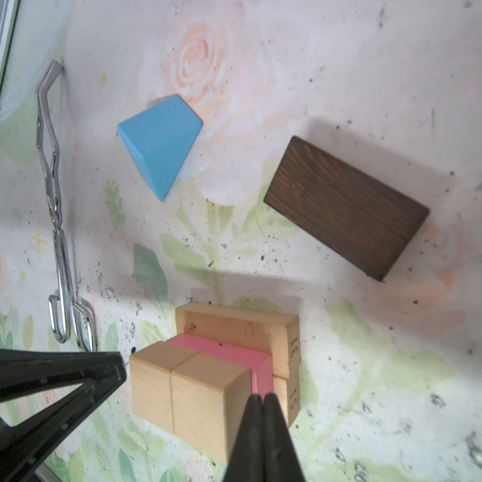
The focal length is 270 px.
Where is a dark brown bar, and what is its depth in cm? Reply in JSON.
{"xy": [345, 206], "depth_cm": 10.6}
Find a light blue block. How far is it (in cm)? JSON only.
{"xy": [161, 141], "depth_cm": 14.6}
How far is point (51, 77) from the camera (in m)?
0.213
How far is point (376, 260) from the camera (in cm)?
10.2
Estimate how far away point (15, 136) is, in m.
0.278
